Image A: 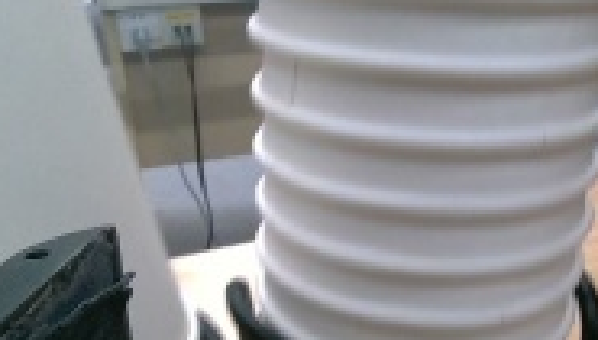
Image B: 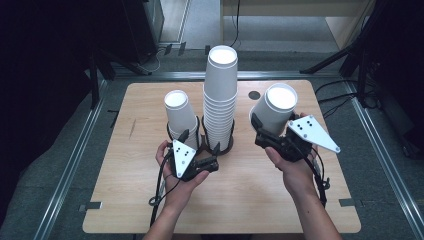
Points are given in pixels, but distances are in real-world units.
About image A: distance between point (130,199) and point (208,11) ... 151.1 cm
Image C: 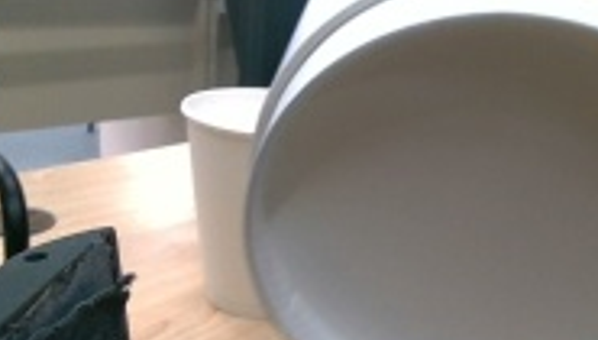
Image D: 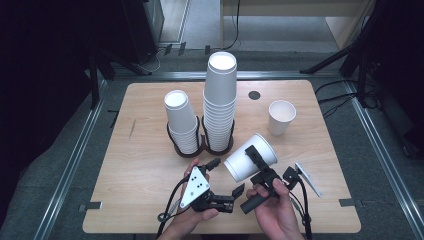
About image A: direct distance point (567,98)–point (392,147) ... 3.8 cm
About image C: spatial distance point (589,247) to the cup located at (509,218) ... 0.9 cm
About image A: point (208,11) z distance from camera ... 160.2 cm
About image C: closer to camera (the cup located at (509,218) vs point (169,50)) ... The cup located at (509,218)
